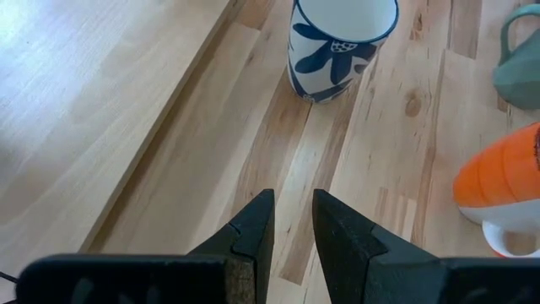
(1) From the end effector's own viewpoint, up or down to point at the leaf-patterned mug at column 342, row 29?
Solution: up
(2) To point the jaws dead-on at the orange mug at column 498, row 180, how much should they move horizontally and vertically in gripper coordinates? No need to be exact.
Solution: right: 17 cm; down: 4 cm
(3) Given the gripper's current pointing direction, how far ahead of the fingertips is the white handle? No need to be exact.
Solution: 10 cm
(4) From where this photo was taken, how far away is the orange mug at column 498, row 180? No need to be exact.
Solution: 21 cm
